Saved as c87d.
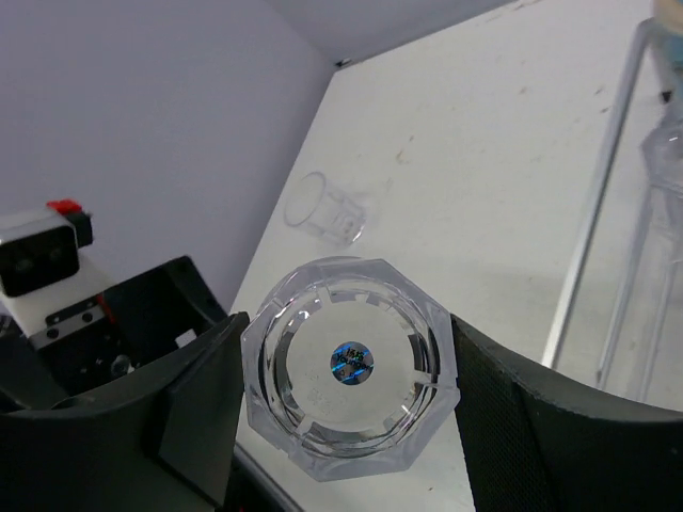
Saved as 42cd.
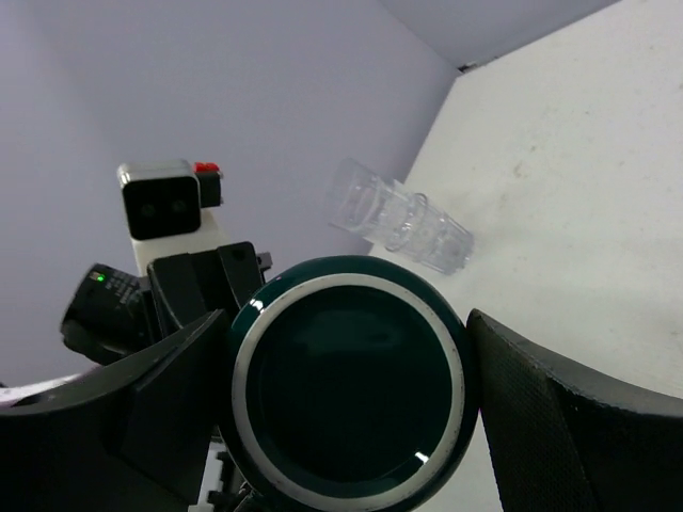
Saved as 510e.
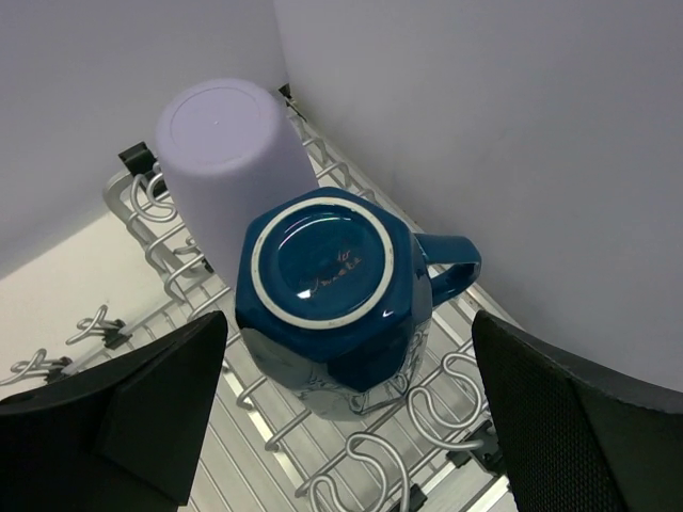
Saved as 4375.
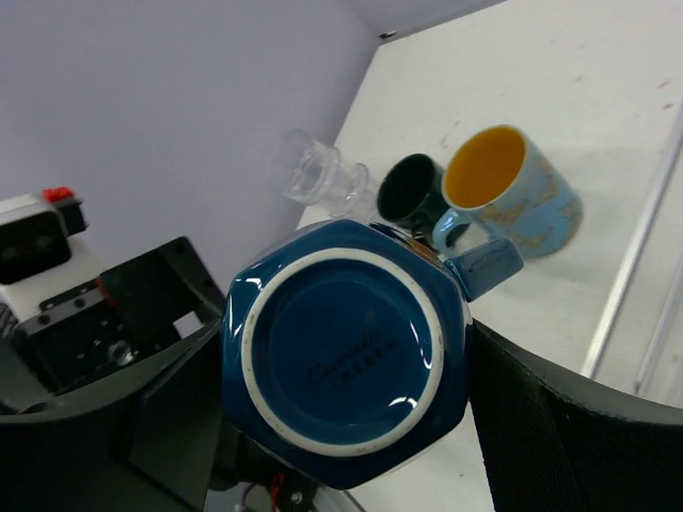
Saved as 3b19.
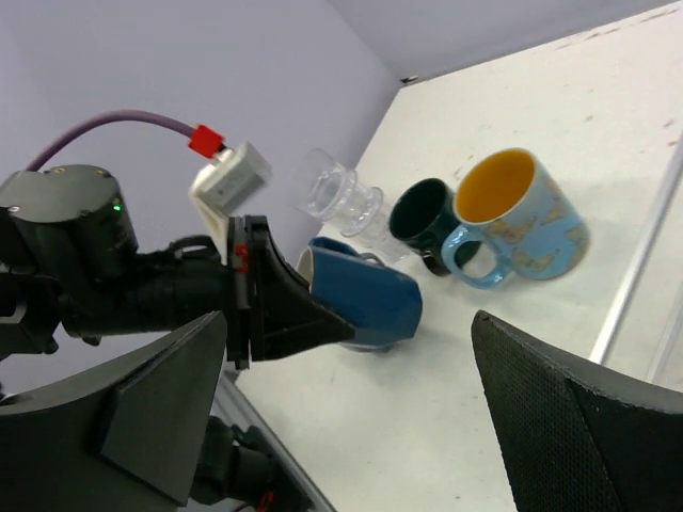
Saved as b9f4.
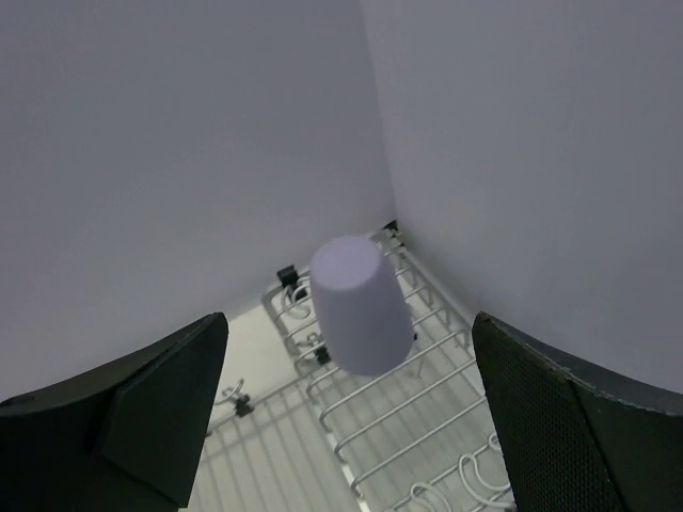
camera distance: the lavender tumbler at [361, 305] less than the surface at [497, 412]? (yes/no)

no

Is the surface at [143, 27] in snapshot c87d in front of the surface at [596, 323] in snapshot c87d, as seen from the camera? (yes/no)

no

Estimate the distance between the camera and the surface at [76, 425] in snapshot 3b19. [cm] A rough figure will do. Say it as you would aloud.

seven centimetres

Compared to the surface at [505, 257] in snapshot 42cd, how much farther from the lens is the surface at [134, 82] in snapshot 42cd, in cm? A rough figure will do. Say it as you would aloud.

nineteen centimetres

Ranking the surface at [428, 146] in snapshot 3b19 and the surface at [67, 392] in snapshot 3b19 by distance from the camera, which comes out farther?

the surface at [428, 146] in snapshot 3b19

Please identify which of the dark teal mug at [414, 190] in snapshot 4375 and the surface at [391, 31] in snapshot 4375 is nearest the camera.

the dark teal mug at [414, 190] in snapshot 4375

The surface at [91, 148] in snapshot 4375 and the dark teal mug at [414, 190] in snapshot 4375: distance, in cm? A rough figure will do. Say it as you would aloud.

fifty-one centimetres

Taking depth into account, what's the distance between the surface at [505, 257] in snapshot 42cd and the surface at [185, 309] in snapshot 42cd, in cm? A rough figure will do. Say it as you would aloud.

thirty-seven centimetres

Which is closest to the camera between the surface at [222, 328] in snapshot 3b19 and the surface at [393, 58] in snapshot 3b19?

the surface at [222, 328] in snapshot 3b19

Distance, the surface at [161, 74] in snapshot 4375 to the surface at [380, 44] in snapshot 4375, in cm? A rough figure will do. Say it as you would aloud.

forty-five centimetres

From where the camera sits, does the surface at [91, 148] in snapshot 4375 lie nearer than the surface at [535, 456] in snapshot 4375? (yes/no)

no

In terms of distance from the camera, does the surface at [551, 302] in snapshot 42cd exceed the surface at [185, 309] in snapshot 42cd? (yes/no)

yes

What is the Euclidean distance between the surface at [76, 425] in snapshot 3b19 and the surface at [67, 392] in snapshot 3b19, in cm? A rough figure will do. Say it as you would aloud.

one centimetre

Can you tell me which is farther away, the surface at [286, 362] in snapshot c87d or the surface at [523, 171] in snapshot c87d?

the surface at [523, 171] in snapshot c87d

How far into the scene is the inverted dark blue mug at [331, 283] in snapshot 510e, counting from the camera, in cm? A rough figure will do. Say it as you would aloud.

thirteen centimetres

